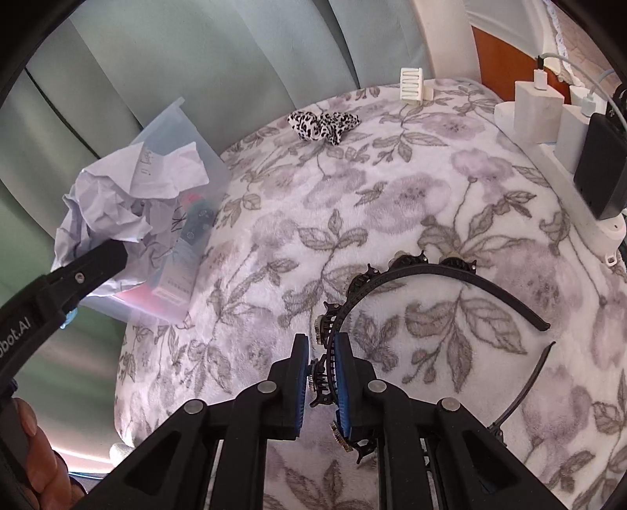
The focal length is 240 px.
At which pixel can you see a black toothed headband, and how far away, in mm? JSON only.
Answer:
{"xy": [426, 268], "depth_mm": 144}

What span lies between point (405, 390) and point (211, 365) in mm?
166

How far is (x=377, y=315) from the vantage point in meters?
0.150

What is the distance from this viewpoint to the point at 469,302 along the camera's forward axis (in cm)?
12.5

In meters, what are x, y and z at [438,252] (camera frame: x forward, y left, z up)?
(0.149, -0.083, 0.016)

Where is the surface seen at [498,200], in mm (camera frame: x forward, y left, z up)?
(142, -141, 59)

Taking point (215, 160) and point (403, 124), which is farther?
point (215, 160)

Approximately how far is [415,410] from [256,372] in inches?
5.33

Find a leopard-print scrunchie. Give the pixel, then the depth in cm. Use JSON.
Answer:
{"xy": [323, 123], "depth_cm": 24.7}

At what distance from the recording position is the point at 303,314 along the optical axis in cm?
17.6

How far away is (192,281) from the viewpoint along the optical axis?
0.261 meters

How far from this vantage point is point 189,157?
0.362 feet

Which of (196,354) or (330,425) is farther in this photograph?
(196,354)

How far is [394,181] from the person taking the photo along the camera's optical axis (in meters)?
0.196

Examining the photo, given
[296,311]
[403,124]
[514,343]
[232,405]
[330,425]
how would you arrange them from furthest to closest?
[403,124] > [296,311] > [330,425] > [514,343] > [232,405]

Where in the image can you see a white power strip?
[546,164]

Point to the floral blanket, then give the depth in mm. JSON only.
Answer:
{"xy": [392, 188], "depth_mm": 193}

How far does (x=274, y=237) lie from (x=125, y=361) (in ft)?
1.065

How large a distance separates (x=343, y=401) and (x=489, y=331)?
10.1 cm

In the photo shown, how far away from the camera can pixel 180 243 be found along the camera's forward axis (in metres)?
0.252

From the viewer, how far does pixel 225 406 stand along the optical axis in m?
0.068
